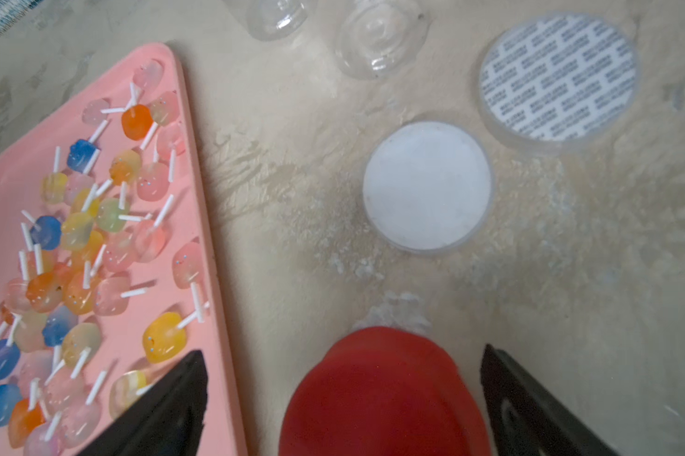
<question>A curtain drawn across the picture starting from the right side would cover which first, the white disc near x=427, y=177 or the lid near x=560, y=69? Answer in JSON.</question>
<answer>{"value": "the lid"}</answer>
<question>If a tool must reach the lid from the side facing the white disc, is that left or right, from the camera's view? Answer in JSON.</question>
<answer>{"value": "left"}</answer>
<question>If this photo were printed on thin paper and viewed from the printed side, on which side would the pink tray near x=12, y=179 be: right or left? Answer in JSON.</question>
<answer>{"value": "left"}</answer>
